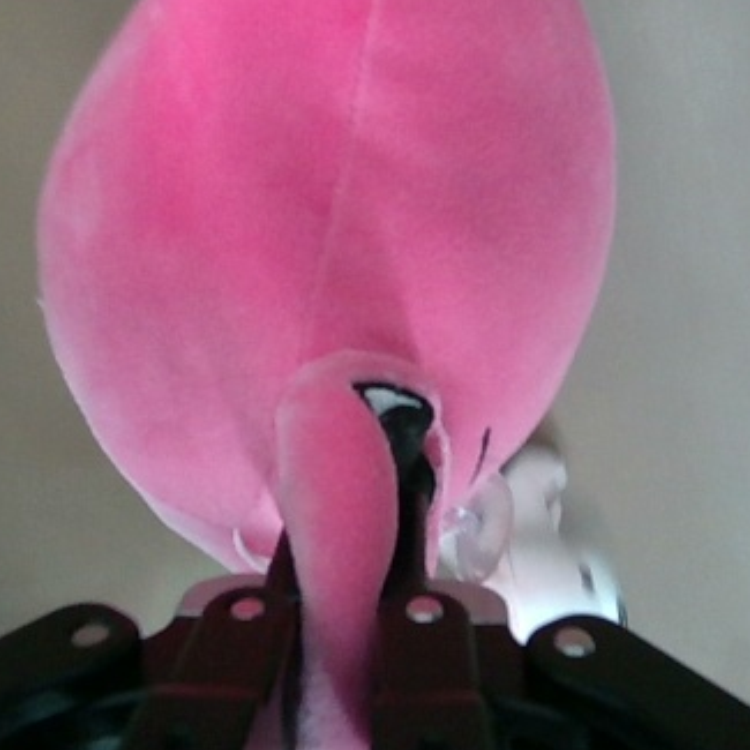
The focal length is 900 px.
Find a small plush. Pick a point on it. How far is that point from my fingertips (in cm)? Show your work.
Where the fingertips would meet: at (356, 580), depth ≈ 16.4 cm
Small plush: at (331, 176), depth ≈ 17.0 cm
Ahead = object depth - fingertip depth = 17.0 - 16.4 = 0.6 cm
Right of the fingertips ≈ -0.5 cm
Down from the fingertips ≈ -7.5 cm
Total distance = √(ahead² + right² + down²) = √(0.6² + (-0.5)² + (-7.5)²) = 7.5 cm
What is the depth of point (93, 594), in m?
0.88
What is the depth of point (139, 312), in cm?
18.2
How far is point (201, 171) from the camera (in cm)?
17.7
